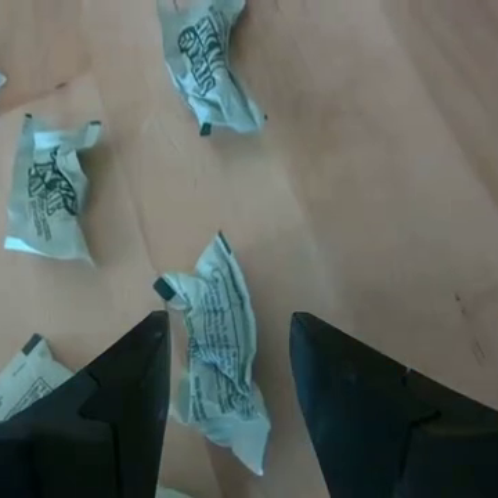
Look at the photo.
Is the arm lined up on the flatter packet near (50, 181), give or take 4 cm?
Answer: no
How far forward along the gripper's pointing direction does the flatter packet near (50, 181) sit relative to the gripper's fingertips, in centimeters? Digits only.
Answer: 4.4
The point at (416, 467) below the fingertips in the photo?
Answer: yes
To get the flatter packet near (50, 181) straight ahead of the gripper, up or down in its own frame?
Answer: up
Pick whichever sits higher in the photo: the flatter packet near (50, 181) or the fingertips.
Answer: the flatter packet near (50, 181)
